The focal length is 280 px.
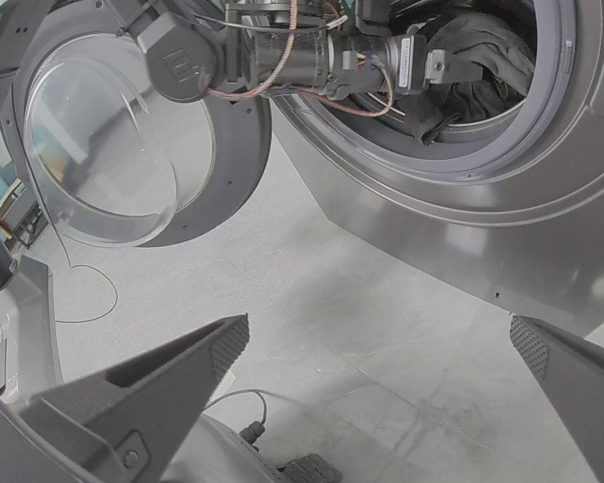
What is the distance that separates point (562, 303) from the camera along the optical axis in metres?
0.282

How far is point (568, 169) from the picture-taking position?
0.148 metres

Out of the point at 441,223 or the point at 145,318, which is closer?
the point at 441,223

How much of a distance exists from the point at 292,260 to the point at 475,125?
0.547m

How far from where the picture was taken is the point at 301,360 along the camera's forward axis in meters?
0.579

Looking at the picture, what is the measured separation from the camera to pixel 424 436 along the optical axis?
40.1 cm

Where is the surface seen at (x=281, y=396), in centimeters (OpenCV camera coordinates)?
(-5.0, 30.8, 55.7)

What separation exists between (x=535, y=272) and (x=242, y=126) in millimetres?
433

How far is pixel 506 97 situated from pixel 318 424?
0.598 m

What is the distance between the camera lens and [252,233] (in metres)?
0.860

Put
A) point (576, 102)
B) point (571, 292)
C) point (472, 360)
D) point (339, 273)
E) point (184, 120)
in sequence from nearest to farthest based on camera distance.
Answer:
point (576, 102), point (571, 292), point (184, 120), point (472, 360), point (339, 273)

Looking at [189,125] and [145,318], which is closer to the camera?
[189,125]

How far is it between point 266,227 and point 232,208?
1.178 feet

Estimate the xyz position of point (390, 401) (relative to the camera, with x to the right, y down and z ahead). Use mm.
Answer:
(136, 283, 457)

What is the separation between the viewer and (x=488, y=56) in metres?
0.221

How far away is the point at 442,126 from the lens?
28.4 centimetres

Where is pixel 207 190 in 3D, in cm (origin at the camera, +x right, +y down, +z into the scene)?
(-15.2, -7.6, 44.9)

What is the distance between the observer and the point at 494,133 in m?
0.228

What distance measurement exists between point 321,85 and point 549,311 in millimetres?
436

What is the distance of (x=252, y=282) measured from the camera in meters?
0.755

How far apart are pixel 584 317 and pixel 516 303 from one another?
11.1 centimetres

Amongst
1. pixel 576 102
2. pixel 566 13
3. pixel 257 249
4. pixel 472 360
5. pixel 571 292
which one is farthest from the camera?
pixel 257 249

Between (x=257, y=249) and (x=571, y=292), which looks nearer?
(x=571, y=292)
